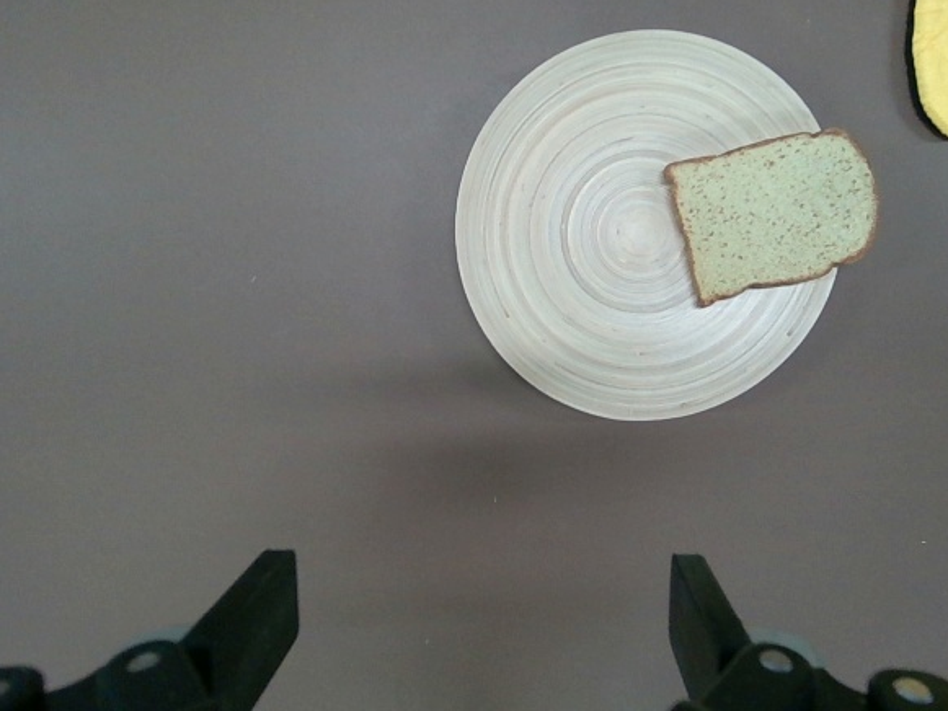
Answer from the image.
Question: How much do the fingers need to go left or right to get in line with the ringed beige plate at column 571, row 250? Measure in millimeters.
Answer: Right 46 millimeters.

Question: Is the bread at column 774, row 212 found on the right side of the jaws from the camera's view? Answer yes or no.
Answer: Yes.

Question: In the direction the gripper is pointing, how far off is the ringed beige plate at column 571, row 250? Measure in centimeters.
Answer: ~36.2 centimeters.

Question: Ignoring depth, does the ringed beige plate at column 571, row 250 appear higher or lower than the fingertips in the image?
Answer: Higher.

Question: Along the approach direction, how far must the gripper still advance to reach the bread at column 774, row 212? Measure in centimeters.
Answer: ~32.6 centimeters.

